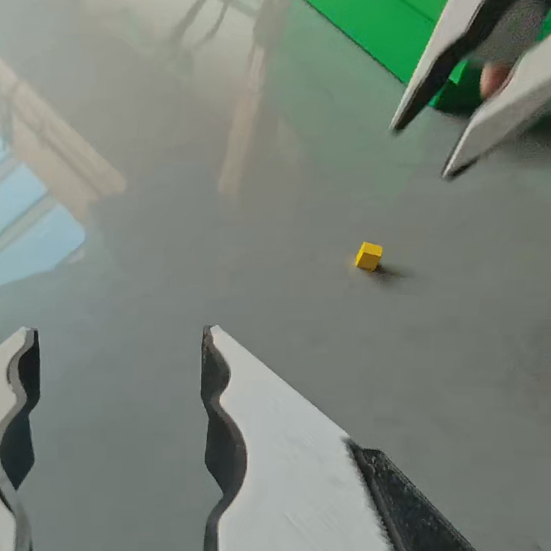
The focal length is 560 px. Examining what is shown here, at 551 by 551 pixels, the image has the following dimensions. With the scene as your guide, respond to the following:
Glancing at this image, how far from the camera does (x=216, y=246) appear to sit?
332 mm

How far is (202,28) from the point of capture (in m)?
0.58

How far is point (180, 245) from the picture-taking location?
326 mm

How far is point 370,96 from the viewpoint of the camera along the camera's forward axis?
0.53 m

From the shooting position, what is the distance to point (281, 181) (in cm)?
40.3

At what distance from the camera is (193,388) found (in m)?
0.25

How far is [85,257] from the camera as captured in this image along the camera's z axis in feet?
0.98

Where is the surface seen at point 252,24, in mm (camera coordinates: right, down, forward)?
(-35, -233, 613)

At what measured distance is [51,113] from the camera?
40.6 centimetres

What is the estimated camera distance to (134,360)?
25.1 cm
